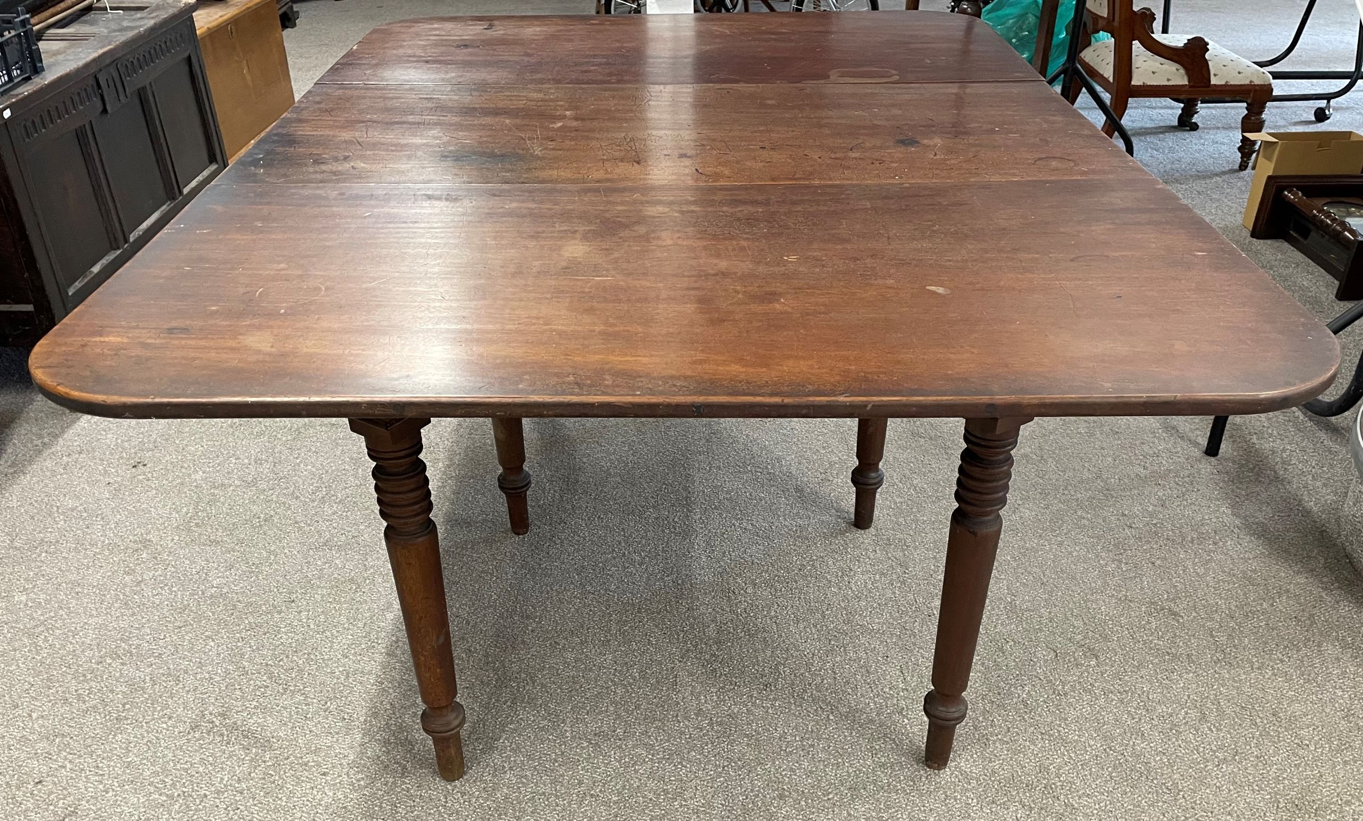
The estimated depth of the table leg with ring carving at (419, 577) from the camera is 2.2 m.
